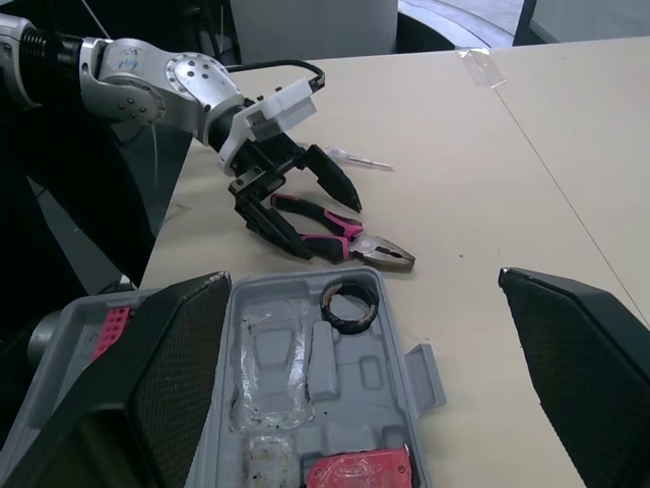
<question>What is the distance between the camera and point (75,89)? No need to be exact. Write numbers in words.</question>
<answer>three hundred twenty-five millimetres</answer>
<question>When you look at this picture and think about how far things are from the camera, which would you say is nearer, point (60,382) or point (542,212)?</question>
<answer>point (60,382)</answer>
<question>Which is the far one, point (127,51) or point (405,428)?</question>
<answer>point (127,51)</answer>
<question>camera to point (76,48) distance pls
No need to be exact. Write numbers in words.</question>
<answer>three hundred fourteen millimetres</answer>
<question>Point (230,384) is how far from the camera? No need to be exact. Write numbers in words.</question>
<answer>two hundred sixty-five millimetres</answer>
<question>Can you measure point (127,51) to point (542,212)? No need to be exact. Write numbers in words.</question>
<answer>three hundred ninety-eight millimetres</answer>
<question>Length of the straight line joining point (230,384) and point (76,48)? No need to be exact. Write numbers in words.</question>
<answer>two hundred ninety millimetres</answer>
